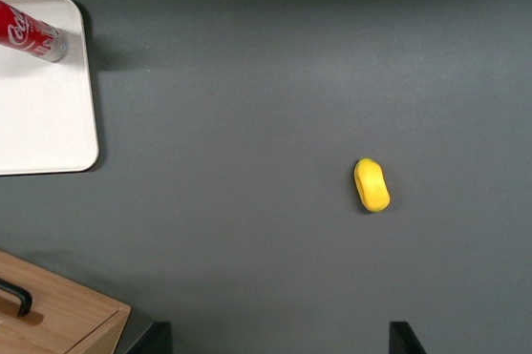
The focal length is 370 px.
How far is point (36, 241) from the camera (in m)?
0.612
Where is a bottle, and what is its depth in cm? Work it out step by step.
Position in the image: (26, 31)
Edge pixels: (19, 50), (30, 16)
Size in pixels = sqrt((30 - 19)**2 + (50 - 16)**2) = 36 px
Physical size ~ 4.8 cm
Depth = focal length * physical size / size in pixels = 370 * 4.8 / 36 = 49.3 cm
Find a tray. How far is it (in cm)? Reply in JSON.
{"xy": [37, 116], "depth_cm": 58.3}
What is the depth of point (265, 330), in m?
0.641
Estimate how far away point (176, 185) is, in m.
0.603
